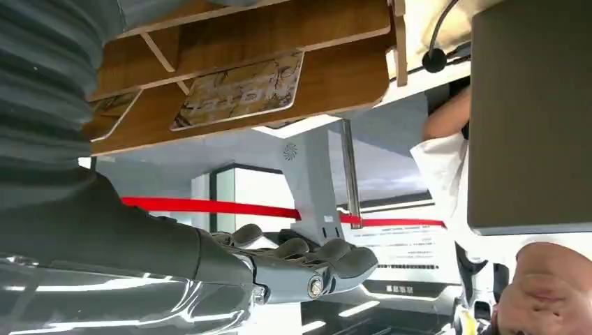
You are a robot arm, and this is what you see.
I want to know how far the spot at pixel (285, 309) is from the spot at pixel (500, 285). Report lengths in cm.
255.9 cm.
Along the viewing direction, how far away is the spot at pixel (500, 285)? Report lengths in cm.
151.5 cm.
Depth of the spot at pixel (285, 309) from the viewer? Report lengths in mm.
3533 mm.
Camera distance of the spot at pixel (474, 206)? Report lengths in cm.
13.9 cm.
